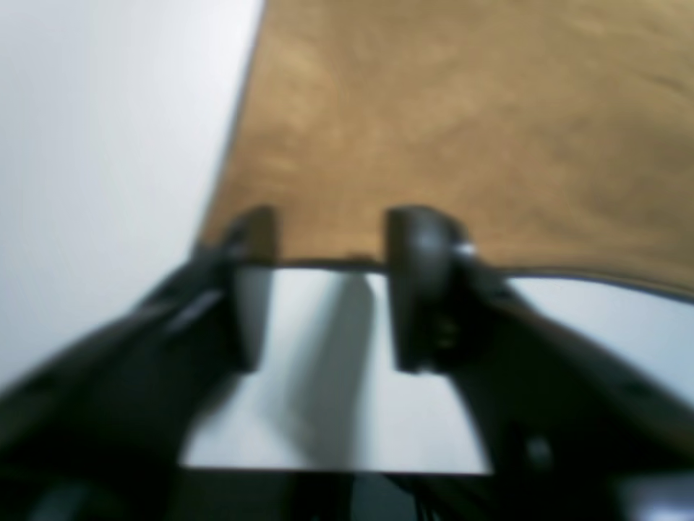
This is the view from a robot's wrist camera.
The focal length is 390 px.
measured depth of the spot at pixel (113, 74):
10.3 cm
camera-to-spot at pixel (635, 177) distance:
16.8 cm
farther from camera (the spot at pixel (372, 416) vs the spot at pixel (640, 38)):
the spot at pixel (640, 38)
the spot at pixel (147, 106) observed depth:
10.6 cm
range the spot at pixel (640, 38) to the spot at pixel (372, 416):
19.1 cm
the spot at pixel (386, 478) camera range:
13.0 cm
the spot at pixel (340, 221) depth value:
12.4 cm
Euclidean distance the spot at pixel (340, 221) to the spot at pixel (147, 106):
6.3 cm
